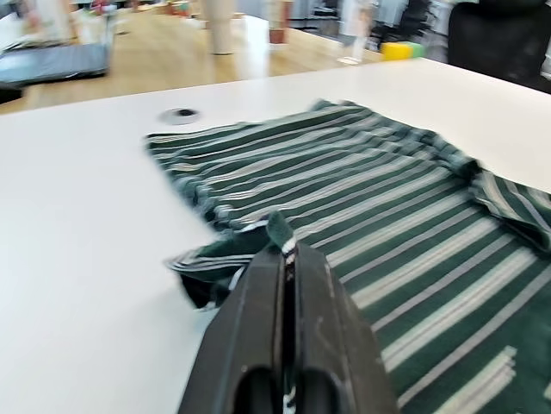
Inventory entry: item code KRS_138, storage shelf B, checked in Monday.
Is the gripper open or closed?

Closed, pinching fabric

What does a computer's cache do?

It keeps frequently used data close at hand so it can be accessed faster.

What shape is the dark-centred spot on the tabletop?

Round

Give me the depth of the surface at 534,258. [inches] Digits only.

7.3

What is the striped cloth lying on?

A white table

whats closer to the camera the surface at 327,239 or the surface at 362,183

surface at 327,239

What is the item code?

The item code is KRS_138.

